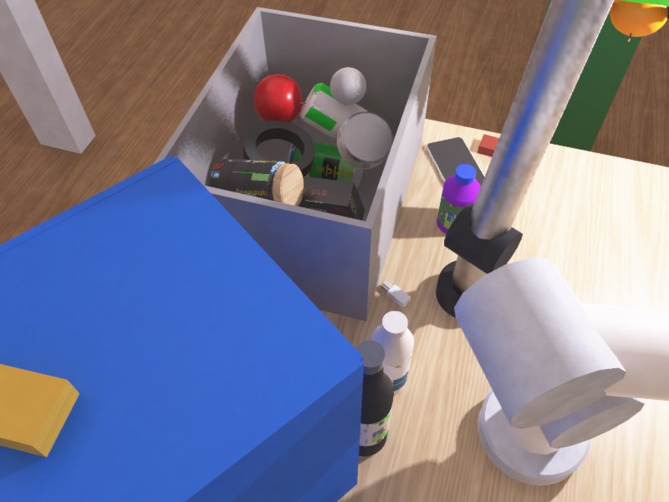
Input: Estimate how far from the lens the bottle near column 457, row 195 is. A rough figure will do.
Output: around 91 cm
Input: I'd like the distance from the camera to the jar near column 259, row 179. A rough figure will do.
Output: around 78 cm
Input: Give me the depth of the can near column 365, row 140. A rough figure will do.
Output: around 92 cm
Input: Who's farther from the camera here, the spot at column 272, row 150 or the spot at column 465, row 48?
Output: the spot at column 465, row 48
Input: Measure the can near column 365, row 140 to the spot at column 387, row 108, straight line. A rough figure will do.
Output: around 17 cm
